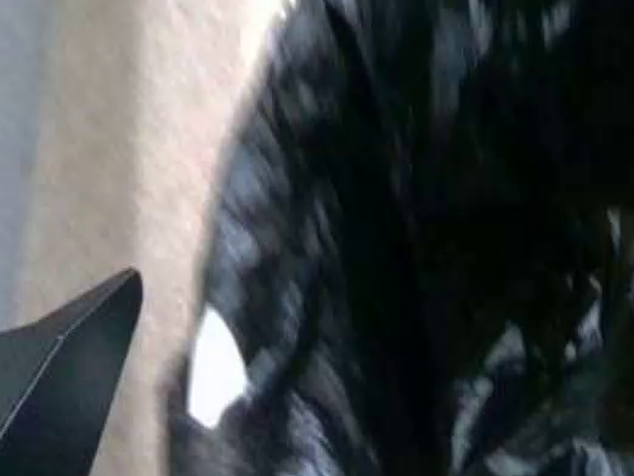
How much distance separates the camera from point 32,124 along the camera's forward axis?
52.1 cm

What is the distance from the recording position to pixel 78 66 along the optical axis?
0.534 meters

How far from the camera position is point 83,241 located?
1.638ft

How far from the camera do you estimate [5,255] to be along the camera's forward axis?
48.3cm

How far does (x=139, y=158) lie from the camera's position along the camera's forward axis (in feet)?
1.626

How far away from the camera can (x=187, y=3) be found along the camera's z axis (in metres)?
0.513

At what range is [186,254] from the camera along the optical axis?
18.36 inches

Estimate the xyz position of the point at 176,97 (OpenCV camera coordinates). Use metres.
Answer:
(-0.115, -0.086, 0.495)

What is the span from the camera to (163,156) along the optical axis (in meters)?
0.488

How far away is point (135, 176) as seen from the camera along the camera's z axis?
19.42 inches
